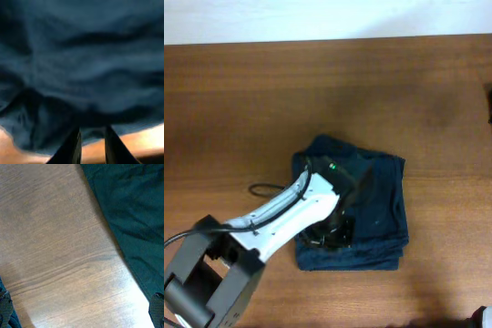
Q1. In the wrist cam view, is the navy cloth @ (98, 63) up or down from where the gripper points, and by how much? No need to be exact.
A1. 3cm up

Q2. What's the depth to the navy cloth @ (98, 63)? No need to be exact.
A2. 12cm

